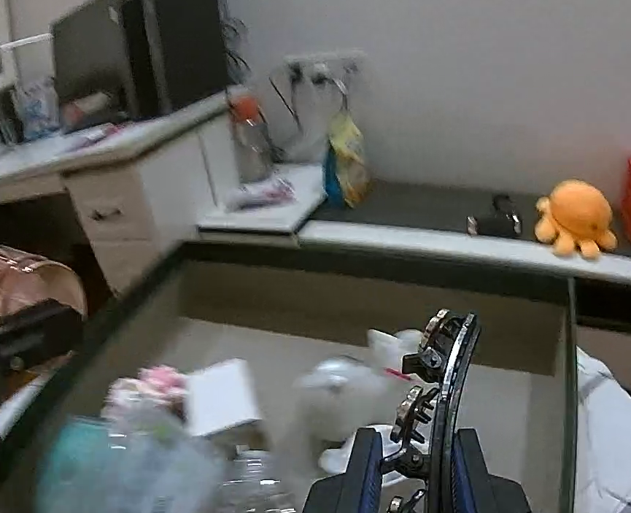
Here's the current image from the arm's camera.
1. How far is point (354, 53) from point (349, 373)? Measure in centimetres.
Straight line: 116.1 centimetres.
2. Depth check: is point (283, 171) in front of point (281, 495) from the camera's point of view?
No
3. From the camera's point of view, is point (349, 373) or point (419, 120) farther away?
Point (419, 120) is the farther one.
